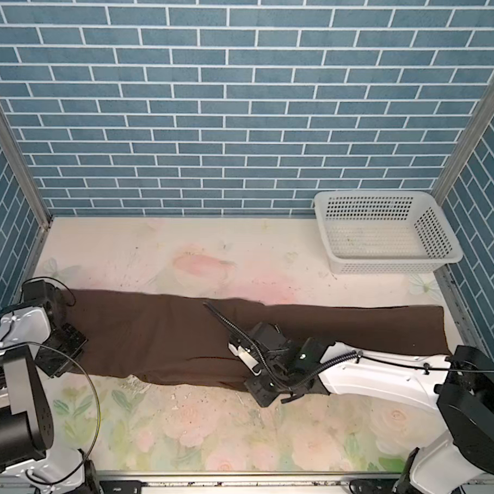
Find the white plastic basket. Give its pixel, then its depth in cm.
(382, 232), 120.2 cm
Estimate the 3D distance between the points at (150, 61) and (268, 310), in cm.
64.5
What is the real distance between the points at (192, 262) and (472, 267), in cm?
75.1
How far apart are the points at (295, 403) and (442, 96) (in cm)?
80.7
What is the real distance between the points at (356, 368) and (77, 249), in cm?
86.9
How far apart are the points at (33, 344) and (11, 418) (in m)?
0.084
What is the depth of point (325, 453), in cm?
81.7
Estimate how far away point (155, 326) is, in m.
0.968
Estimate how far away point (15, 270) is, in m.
1.106
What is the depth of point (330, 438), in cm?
83.2
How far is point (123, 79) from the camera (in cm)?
93.7
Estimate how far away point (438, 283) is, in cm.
109.6
